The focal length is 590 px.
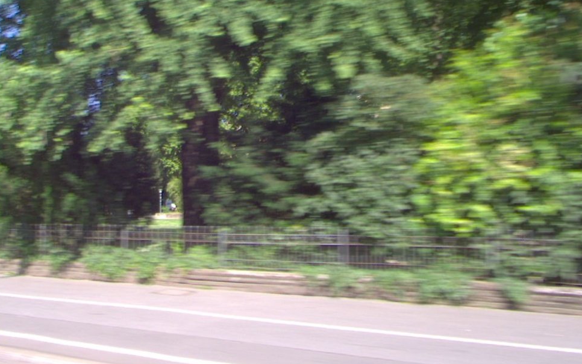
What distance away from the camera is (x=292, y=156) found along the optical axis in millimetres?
10475

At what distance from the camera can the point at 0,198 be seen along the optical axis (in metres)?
11.8

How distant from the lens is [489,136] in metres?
8.64

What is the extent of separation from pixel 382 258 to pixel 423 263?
769 mm

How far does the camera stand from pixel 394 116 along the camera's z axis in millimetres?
9146

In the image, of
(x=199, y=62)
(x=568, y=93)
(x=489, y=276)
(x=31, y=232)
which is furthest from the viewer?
(x=31, y=232)

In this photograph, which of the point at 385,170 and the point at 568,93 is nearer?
the point at 568,93

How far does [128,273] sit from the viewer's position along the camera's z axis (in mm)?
10325

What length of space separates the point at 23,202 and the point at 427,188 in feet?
26.8

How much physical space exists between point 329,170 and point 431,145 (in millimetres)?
1498

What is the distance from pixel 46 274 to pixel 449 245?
731 cm

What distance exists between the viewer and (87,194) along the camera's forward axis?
10856mm

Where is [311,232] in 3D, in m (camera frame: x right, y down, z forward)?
(0.31, 0.82, 10.05)

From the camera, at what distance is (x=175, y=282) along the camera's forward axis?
32.8 ft

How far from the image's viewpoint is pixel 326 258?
9531mm

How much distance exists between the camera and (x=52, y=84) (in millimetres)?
9808

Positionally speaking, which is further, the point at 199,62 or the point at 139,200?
the point at 139,200

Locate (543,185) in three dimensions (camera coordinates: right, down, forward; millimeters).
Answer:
(3178, 51, 8398)

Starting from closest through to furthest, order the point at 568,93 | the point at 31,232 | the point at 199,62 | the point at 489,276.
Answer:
the point at 568,93, the point at 489,276, the point at 199,62, the point at 31,232

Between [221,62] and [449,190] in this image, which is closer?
[449,190]

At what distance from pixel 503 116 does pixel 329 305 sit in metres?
3.43

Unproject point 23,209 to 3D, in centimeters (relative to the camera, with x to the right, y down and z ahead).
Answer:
(-563, 56, 1176)

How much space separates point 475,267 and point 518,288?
615 millimetres
